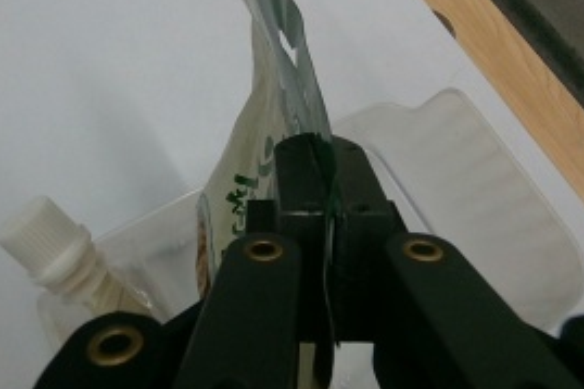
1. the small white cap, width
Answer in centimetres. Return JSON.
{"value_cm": 2.0}
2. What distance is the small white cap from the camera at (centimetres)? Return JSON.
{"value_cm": 12.3}
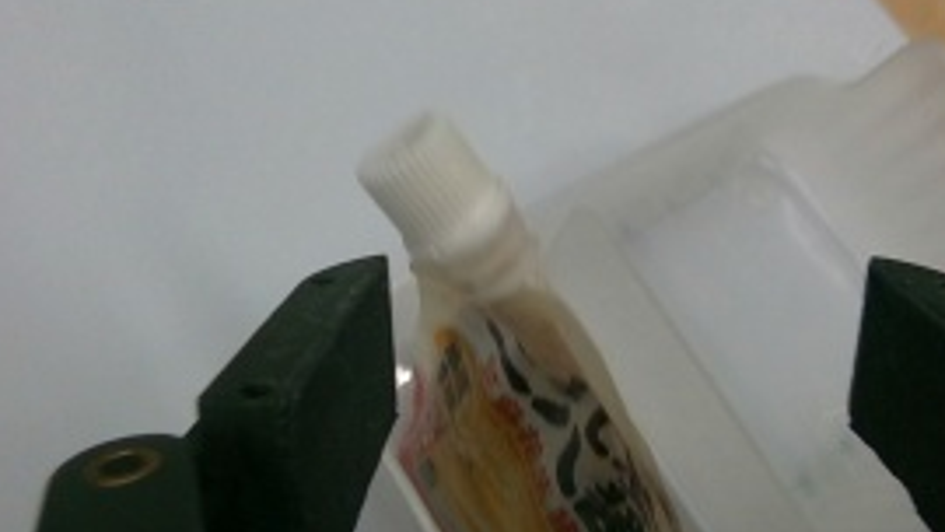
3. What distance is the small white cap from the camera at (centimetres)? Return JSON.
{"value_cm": 11.2}
